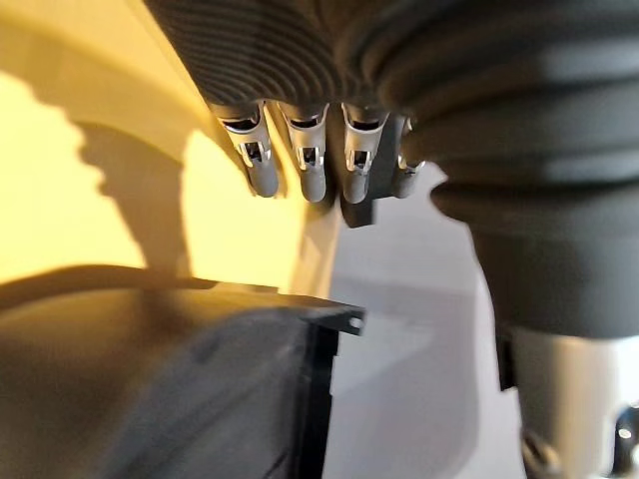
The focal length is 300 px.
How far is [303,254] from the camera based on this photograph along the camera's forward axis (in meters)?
0.241

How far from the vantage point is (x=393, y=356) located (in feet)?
2.135

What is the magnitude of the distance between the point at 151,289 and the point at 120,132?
1.74 inches

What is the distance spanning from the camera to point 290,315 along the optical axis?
0.393 ft

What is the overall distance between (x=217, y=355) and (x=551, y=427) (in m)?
0.130

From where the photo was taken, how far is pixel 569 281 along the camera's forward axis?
5.2 centimetres

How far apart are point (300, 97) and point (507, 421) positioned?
757 millimetres

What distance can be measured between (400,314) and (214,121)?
0.620 m

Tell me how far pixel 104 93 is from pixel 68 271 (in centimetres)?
4.4

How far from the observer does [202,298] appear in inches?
3.69

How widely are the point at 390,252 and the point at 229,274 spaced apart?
58.5 cm

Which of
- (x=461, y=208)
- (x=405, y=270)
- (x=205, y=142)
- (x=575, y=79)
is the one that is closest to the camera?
(x=575, y=79)

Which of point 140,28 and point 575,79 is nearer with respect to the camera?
point 575,79

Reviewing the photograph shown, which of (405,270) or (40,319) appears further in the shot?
(405,270)

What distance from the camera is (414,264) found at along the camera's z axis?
26.87 inches

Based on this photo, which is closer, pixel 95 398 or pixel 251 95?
pixel 95 398

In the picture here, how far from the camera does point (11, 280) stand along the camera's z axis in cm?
6.3

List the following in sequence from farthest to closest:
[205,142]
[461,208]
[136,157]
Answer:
[205,142] > [136,157] > [461,208]

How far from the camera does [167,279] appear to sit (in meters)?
0.100

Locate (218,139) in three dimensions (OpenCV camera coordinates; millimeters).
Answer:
(-43, -43, 114)

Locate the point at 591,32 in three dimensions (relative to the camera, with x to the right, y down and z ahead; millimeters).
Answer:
(34, -28, 38)

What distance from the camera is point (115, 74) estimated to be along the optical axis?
0.072m

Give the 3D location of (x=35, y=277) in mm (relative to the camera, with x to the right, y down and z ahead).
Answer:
(-68, 6, 68)
